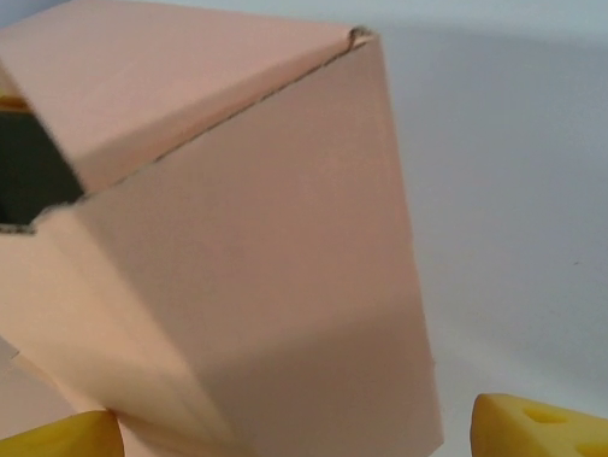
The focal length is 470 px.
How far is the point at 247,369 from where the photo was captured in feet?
0.240

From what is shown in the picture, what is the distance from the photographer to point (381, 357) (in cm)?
9.2

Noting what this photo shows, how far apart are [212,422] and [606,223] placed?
0.698ft

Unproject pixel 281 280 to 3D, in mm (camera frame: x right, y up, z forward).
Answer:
(-4, -8, 71)

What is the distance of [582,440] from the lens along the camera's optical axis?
0.233ft

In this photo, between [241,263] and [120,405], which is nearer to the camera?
[241,263]

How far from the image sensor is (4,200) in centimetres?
13.7

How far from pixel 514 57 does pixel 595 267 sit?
131 mm

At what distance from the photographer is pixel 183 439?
8.4cm

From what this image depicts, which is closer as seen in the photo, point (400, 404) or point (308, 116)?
point (308, 116)

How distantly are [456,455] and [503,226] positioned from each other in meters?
0.111

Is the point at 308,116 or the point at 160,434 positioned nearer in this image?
the point at 308,116

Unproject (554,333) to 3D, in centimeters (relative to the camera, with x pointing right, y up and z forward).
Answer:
(11.0, -4.6, 21.0)

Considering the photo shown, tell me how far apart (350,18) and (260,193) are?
12.76 inches

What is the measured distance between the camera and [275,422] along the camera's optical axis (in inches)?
3.16

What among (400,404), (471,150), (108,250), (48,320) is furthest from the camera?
(471,150)

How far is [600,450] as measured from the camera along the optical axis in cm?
7.1

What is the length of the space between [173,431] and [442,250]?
19.2 cm

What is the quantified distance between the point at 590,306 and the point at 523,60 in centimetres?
14.4

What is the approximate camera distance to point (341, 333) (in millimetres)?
83

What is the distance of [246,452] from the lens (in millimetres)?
79

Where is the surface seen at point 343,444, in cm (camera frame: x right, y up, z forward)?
(0.8, -4.3, 9.3)

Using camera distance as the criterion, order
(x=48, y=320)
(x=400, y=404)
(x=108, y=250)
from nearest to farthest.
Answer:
(x=108, y=250)
(x=48, y=320)
(x=400, y=404)
